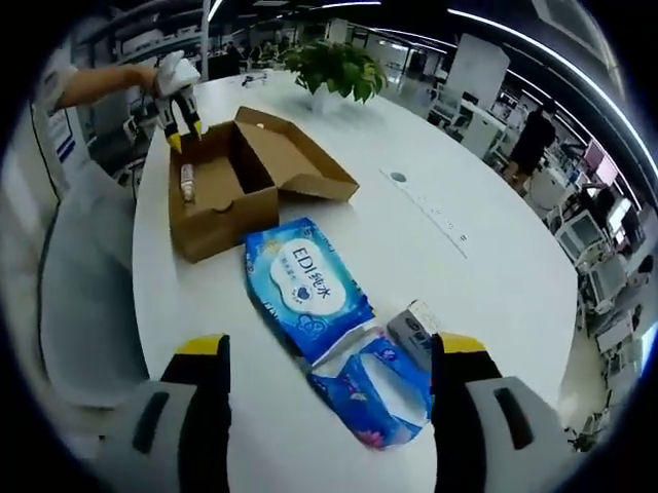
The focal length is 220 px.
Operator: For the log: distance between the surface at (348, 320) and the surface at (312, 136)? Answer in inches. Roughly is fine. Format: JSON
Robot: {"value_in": 21}
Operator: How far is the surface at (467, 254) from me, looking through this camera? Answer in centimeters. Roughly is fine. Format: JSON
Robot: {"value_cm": 38}
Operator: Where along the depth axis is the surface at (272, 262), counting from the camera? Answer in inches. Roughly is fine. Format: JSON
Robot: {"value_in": 11}
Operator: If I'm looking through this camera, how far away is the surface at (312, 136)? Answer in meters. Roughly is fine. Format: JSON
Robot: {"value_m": 0.57}
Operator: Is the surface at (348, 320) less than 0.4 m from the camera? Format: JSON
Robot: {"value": true}
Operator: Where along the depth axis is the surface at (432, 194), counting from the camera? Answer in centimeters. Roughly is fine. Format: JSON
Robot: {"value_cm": 48}
